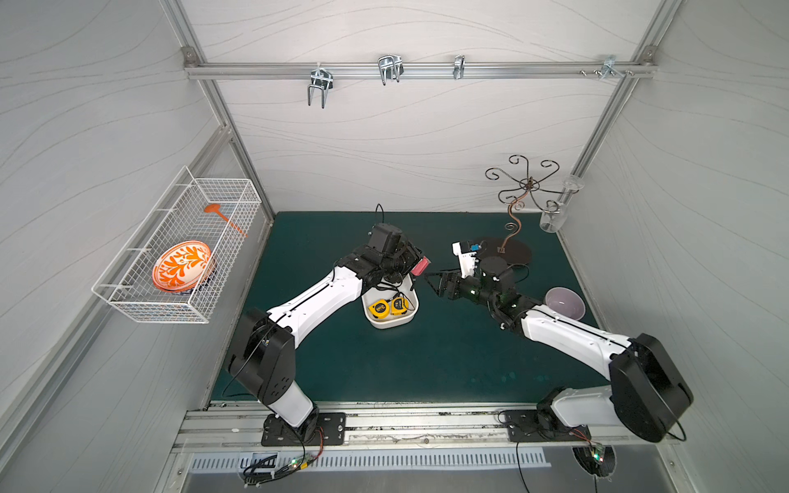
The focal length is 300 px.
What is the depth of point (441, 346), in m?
0.89
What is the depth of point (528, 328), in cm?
59.5
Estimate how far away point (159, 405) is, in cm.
68.3
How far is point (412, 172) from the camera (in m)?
1.13
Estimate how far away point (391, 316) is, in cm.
93.4
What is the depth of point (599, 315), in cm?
100.7
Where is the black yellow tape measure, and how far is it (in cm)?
(399, 305), 94.3 cm
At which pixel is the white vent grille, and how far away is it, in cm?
(479, 459), 71.5 cm
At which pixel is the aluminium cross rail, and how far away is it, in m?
(194, 69), 0.775 m
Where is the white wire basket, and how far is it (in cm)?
(177, 268), 64.3 cm
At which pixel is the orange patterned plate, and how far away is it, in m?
(184, 267), 0.650 m
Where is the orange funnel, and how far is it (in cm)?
(211, 208), 79.3 cm
